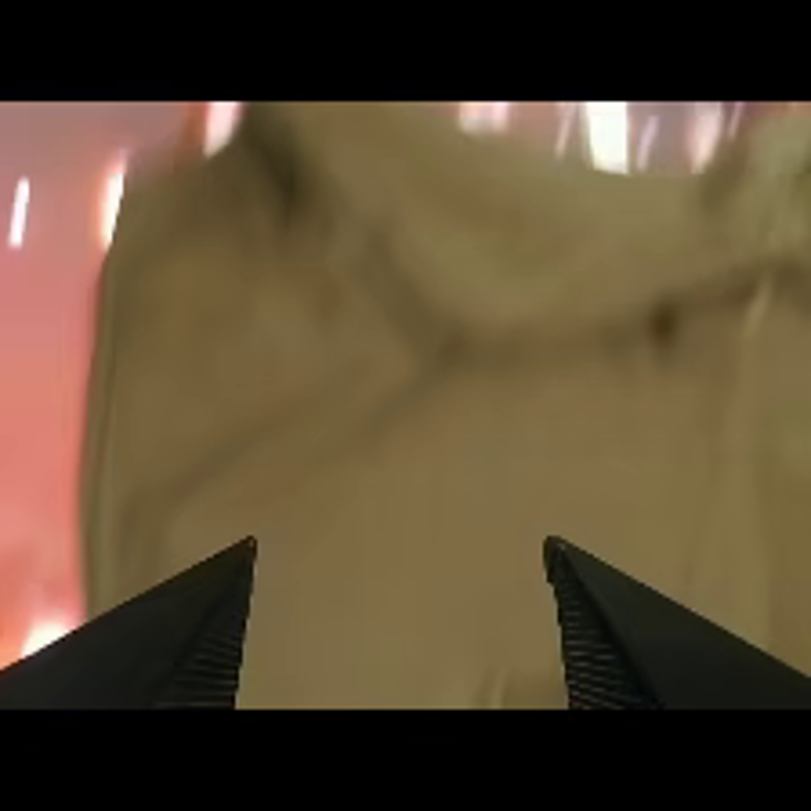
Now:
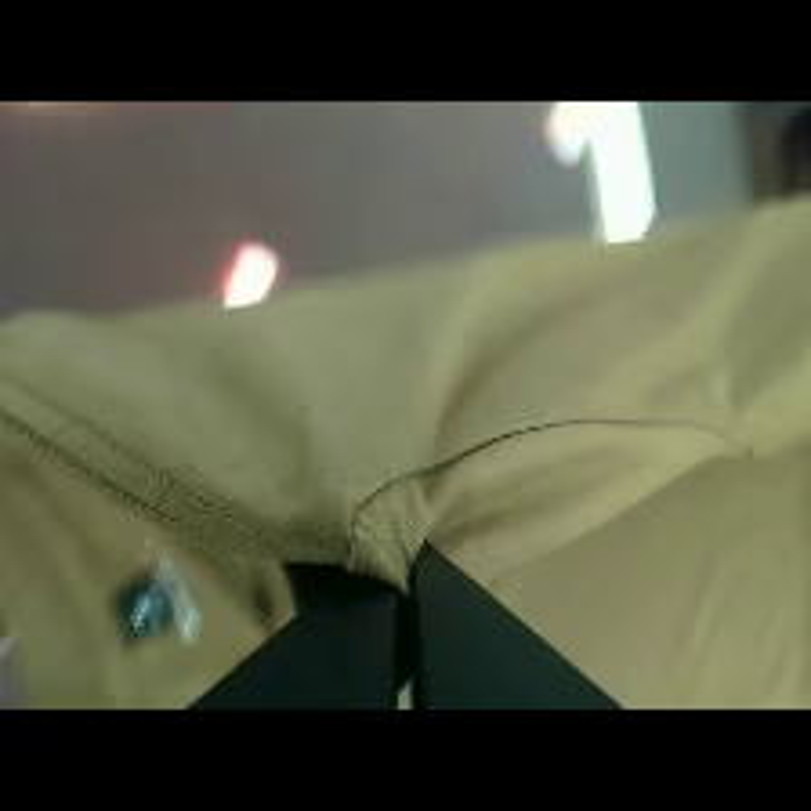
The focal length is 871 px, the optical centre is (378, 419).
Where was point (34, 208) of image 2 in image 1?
out of view
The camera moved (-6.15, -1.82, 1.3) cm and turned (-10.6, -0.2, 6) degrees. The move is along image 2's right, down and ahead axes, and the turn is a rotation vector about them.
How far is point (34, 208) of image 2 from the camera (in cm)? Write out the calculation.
In image 1: out of view, so can't triangulate
Estimated depth ≈ 26.8 cm
